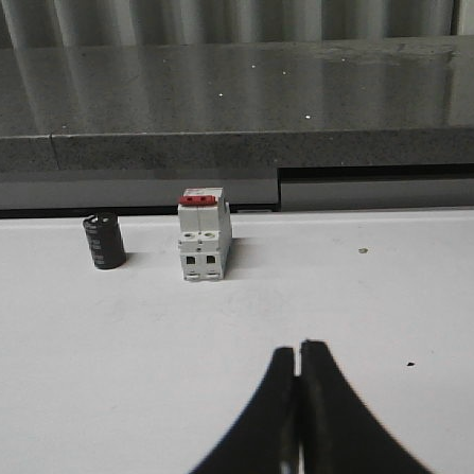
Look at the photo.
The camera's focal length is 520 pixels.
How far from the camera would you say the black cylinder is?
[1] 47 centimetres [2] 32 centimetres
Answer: 1
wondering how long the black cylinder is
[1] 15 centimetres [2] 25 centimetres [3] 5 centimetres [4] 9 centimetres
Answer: 3
